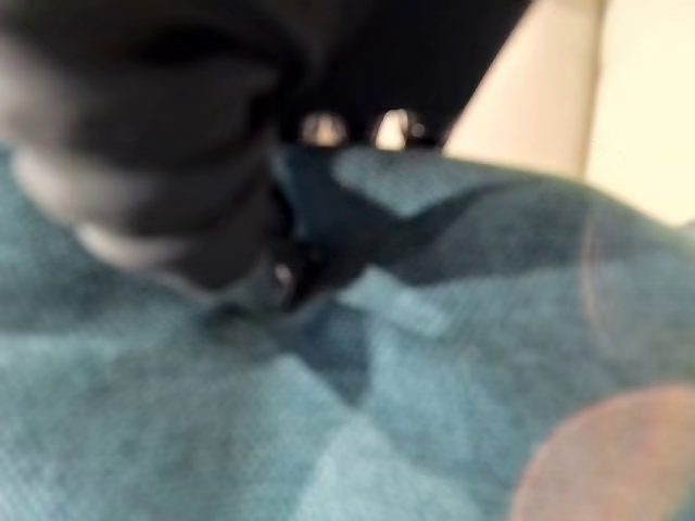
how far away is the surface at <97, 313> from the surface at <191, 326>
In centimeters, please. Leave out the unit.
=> 2.2
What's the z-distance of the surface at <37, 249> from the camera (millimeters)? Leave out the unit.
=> 80
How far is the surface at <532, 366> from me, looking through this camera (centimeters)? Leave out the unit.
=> 8.0
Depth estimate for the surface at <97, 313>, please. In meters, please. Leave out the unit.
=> 0.081
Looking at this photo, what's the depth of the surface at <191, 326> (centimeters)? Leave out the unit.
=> 8.5
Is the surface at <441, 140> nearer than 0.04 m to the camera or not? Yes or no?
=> no
